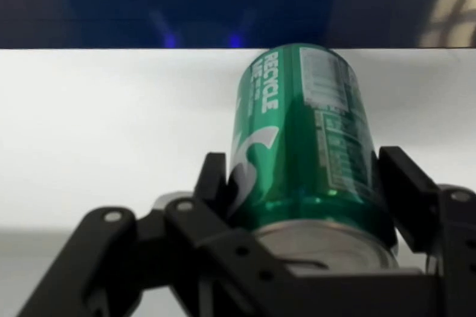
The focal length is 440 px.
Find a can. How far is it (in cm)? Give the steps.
Position in the image: (298, 94)
Endpoints: (233, 183), (374, 149)
Size in the image = sqrt((374 - 233)^2 + (183 - 149)^2) = 145 px
Actual size ≈ 5.3 cm
Depth = focal length * actual size / size in the image = 440 * 5.3 / 145 = 16.1 cm
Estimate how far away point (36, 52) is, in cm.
22.9
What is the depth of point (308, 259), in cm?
12.4
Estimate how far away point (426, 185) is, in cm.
13.7
